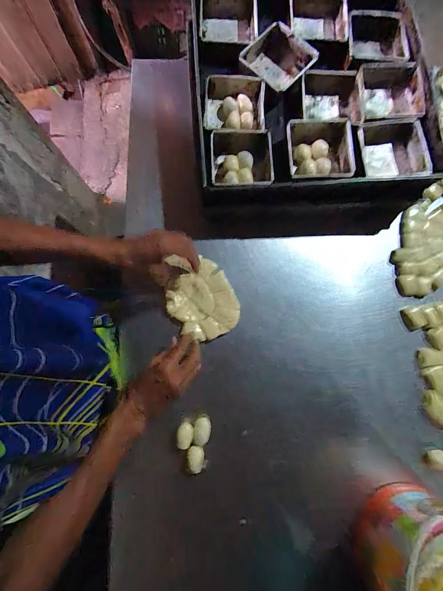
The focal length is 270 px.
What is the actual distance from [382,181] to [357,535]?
1.936 feet

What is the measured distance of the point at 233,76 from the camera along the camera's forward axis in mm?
498

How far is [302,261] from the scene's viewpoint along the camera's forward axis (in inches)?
21.67

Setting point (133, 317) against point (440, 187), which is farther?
point (440, 187)

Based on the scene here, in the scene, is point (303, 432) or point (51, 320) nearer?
point (51, 320)

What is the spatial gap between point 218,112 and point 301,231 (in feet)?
0.971

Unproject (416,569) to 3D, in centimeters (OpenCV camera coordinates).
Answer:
(24.4, 34.3, 36.8)

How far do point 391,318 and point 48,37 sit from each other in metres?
1.858

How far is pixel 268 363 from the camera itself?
534 millimetres

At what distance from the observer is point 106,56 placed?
131.7 centimetres

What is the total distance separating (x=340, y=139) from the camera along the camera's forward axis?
0.515 m

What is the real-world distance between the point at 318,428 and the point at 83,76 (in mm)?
1948

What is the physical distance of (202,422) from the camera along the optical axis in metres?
0.498

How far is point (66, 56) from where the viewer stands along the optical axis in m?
1.291

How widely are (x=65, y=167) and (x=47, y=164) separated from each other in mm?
122

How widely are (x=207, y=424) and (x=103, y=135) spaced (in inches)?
62.59

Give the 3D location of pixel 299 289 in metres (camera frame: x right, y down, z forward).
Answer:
(0.159, -0.016, 0.553)

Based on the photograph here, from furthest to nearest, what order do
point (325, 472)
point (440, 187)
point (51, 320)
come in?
point (440, 187), point (325, 472), point (51, 320)

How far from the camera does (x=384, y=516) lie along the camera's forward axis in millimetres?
454

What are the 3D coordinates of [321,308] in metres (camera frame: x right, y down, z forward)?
(0.200, 0.025, 0.551)

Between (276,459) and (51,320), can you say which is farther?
(276,459)

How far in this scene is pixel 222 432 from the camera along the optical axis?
1.703 ft

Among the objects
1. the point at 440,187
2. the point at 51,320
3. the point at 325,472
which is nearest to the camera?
the point at 51,320
